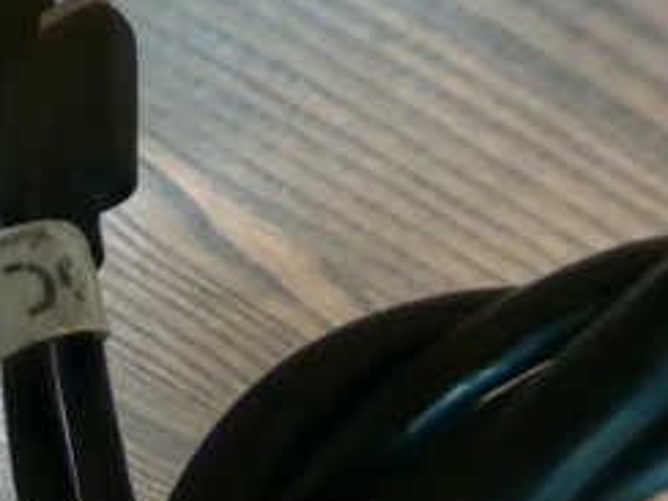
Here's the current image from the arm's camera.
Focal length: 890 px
- How far apart are the spot at pixel (42, 261) and the spot at pixel (88, 110) in real space, point to point?
- 2.6 centimetres
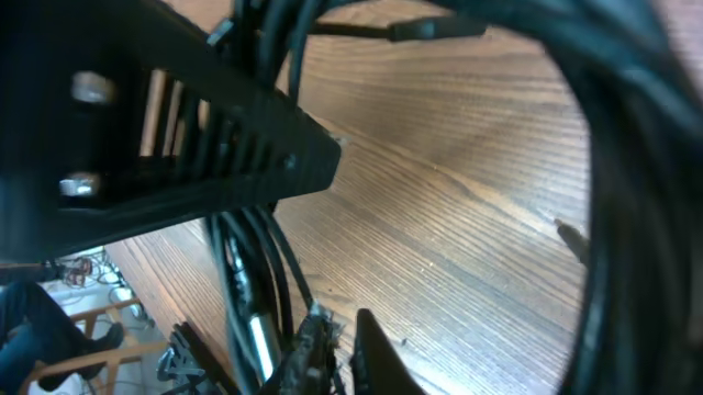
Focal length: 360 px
- How far apart are the spot at pixel (176, 290) and the spot at pixel (524, 278) in real space, point to point?
- 51.6 centimetres
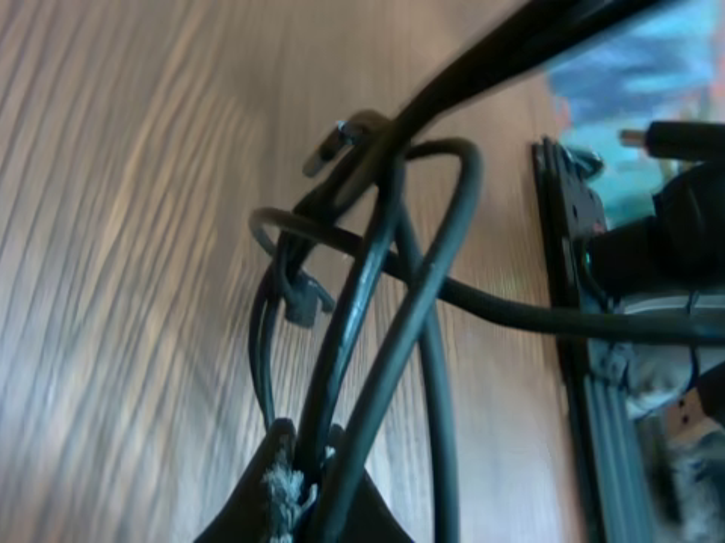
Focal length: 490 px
- How far apart are the spot at pixel (206, 273) and the spot at pixel (657, 58) in real space, point to point?
- 99.8 centimetres
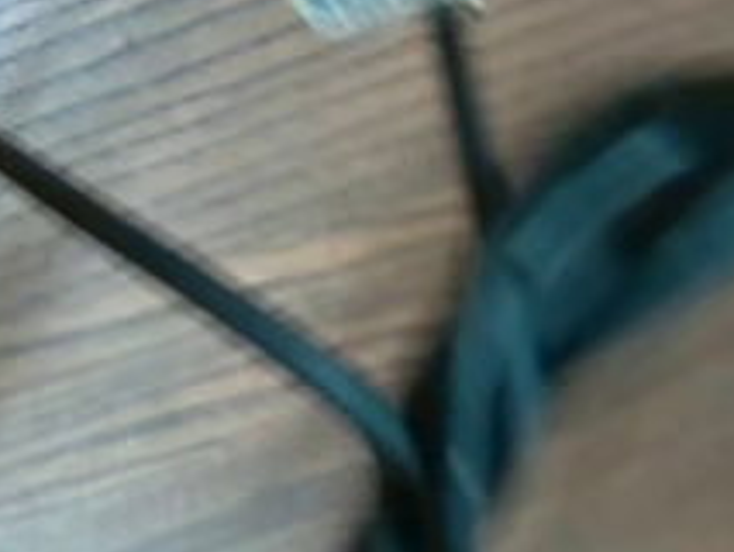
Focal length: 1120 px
- How far apart are the spot at pixel (546, 294) and the spot at pixel (291, 257) in real space, point to point?
- 9.1 centimetres
